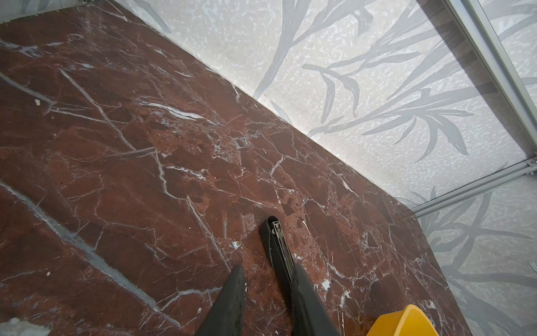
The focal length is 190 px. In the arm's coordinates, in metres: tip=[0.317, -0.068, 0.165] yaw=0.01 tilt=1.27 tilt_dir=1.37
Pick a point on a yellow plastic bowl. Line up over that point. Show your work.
Yellow plastic bowl: pixel (414, 321)
Where the gripper would land: (177, 315)
Offset right in the picture ≈ 0.381 m
Offset up in the picture ≈ 0.007 m (as if seen from straight overhead; perspective puts the point's pixel below the landing spot)
Picture right, in the arm's axes = (cos(yaw), sin(yaw)) = (cos(0.01), sin(0.01)) = (1.000, 0.010)
Picture up, in the arm's axes = (-sin(yaw), cos(yaw)) = (-0.010, 1.000)
Move = offset right × picture right + offset up × picture up = 0.381 × (1.000, 0.010) + 0.007 × (-0.010, 1.000) = (0.381, 0.011) m
Goal = tip + move = (0.317, -0.068) + (0.381, 0.011) = (0.698, -0.057) m
Length of the move = √(0.381² + 0.011²) = 0.381 m
Lined up before moving (within 0.02 m)? 0.381 ≥ 0.02, so no
